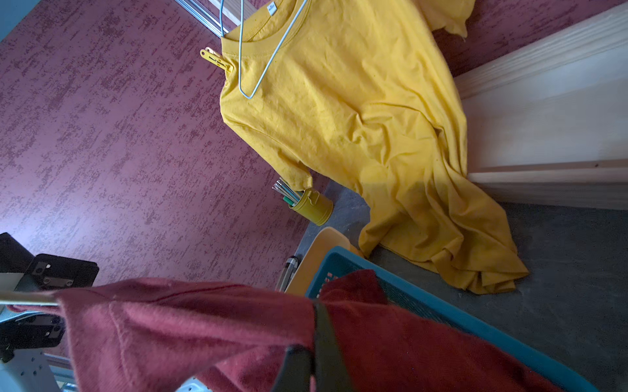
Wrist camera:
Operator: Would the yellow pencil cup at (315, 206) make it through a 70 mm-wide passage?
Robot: Nope
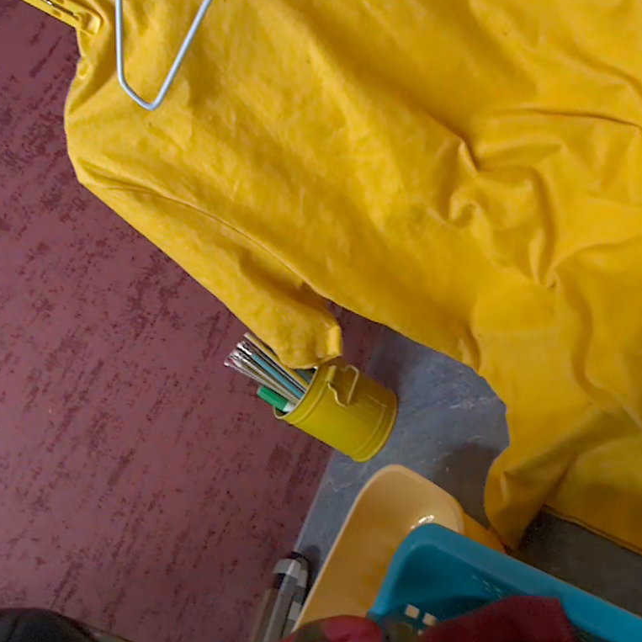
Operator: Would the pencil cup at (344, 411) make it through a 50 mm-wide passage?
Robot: Nope
